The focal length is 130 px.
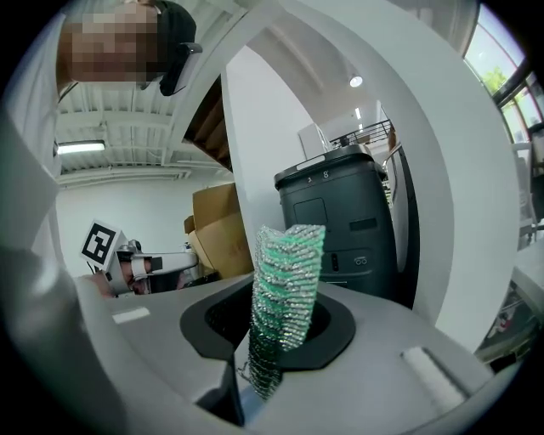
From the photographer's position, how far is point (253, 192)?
811 mm

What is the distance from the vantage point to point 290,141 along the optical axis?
138.6 centimetres

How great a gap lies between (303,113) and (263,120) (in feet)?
5.624

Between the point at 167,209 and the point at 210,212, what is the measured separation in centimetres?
261.3

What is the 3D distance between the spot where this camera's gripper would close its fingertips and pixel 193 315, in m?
0.068

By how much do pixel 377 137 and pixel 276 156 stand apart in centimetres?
547.7

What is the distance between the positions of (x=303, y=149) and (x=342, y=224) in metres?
1.472

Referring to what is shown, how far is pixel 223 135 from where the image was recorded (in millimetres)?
1901

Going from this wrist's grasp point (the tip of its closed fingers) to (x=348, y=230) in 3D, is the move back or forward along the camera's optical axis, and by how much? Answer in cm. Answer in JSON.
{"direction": "forward", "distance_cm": 39.2}

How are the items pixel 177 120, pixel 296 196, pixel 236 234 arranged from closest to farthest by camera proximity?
pixel 296 196 → pixel 236 234 → pixel 177 120

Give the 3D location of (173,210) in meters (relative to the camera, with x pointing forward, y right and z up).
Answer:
(2.548, -2.294, 0.048)

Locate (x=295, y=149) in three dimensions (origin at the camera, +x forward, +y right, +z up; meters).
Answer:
(1.443, 0.272, 0.752)

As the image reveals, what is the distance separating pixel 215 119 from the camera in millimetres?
1593

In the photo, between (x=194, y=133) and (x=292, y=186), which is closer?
(x=292, y=186)

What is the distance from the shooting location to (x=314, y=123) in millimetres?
1503

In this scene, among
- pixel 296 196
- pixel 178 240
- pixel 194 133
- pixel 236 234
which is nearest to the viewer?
pixel 296 196

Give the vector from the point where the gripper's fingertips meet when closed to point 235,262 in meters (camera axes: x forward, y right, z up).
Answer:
(0.736, -0.256, -0.294)

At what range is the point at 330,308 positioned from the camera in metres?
0.058

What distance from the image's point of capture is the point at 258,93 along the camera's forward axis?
1109mm

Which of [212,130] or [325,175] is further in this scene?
[212,130]

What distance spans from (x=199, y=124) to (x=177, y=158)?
1.074 metres

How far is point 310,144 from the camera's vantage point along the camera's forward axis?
156.8cm

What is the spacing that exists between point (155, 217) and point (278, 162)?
2.871 metres

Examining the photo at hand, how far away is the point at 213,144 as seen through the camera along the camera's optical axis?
6.774 ft

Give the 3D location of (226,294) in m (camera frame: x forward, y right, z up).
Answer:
(0.067, -0.028, -0.049)

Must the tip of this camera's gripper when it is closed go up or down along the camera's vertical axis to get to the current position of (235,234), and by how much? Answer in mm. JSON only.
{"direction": "down", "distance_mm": 105}

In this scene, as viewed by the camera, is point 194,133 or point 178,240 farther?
point 178,240
